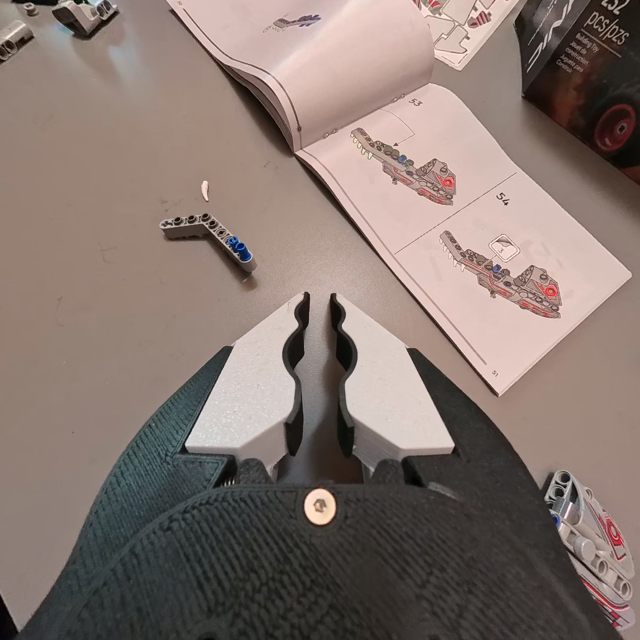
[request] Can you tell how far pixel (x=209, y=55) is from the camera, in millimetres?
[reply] 203 millimetres.
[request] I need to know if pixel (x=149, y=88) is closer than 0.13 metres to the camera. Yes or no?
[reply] No.
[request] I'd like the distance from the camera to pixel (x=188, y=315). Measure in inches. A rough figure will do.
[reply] 6 inches.
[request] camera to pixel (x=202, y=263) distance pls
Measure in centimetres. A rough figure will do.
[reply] 16 centimetres.
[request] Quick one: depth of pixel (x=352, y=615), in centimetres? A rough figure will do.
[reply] 4 centimetres.
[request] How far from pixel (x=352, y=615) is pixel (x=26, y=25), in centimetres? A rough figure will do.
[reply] 36 centimetres.
